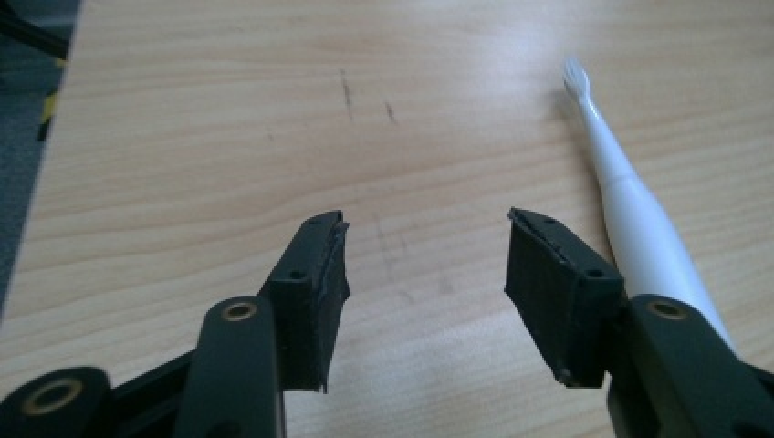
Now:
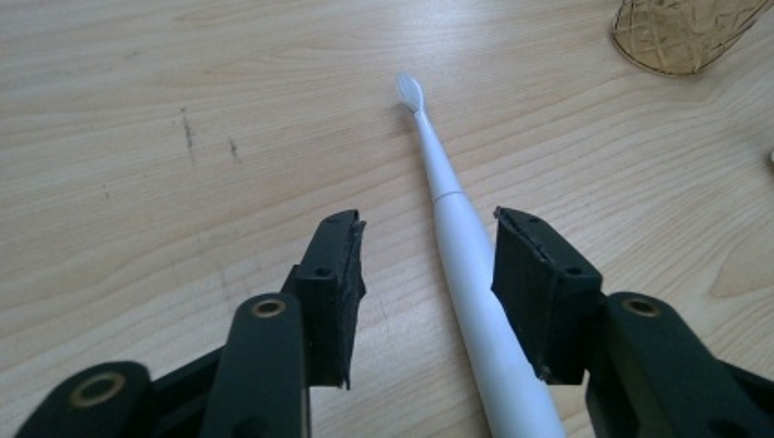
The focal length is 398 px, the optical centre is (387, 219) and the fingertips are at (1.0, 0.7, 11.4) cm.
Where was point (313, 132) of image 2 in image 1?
[468, 106]
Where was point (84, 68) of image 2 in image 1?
[255, 27]
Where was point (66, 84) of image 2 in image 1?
[239, 38]
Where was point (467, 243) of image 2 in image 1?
[648, 229]
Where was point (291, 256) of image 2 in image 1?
[446, 219]
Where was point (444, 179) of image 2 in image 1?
[617, 164]
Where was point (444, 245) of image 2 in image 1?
[617, 230]
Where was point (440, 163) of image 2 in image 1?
[612, 148]
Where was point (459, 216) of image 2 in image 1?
[637, 201]
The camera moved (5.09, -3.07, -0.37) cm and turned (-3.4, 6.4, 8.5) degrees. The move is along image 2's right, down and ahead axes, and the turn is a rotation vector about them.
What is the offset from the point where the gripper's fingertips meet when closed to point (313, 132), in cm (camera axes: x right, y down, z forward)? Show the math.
Same point in image 1: (468, 106)
Lens distortion: small
Without the rotation = (468, 106) rotated by (3.4, -6.4, -8.5) degrees = (404, 74)
Disparity in x = 404 - 313 = 91 px
Pixels from centre = 404 - 387 = 17 px
Depth = (focal length × move right - pixels from centre × move ahead) / disparity = (398 × 5.09 - 17 × (-0.37)) / 91 = (2025.82 - (-6.29)) / 91 = 2032.11 / 91 = 22.3 cm
Right of the camera = (x - centre x) × depth / focal length = (313 - 387) × 22.3 / 398 = -4.1 cm
Down from the camera = (y - centre y) × depth / focal length = (132 - 219) × 22.3 / 398 = -4.9 cm
Offset = (right, down, depth) - fingertips = (-4.1, -4.9, 22.3) - (1.0, 0.7, 11.4) = (-5.1, -5.6, 10.9) cm
Would the fingertips close on that exact spot? no
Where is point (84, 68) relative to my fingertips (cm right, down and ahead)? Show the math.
Same point in image 1: (255, 27)
Lens distortion: small
Without the rotation = (255, 27) rotated by (3.4, -6.4, -8.5) degrees = (167, 14)
Disparity in x = 167 - 84 = 83 px
Pixels from centre = 167 - 387 = -220 px
Depth = (focal length × move right - pixels from centre × move ahead) / disparity = (398 × 5.09 - (-220) × (-0.37)) / 83 = (2025.82 - 81.4) / 83 = 1944.42 / 83 = 23.4 cm
Right of the camera ≈ -18.0 cm
Down from the camera ≈ -9.0 cm
Offset = (right, down, depth) - fingertips = (-18.0, -9.0, 23.4) - (1.0, 0.7, 11.4) = (-19.0, -9.7, 12.0) cm
Would the fingertips close on that exact spot? no
